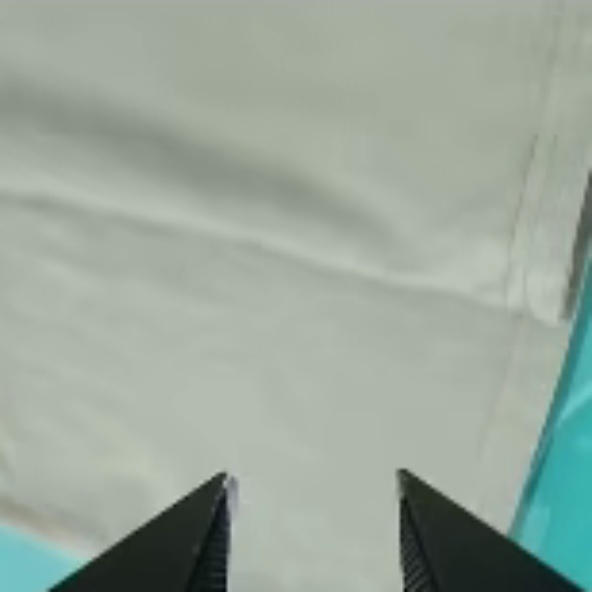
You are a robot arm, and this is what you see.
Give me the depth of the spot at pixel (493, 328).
approximately 32.3 cm
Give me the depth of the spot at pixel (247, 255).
approximately 34.2 cm
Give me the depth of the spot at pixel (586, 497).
approximately 33.7 cm
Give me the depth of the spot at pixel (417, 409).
approximately 34.4 cm
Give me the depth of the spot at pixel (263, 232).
approximately 33.7 cm
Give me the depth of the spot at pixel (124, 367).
approximately 37.9 cm
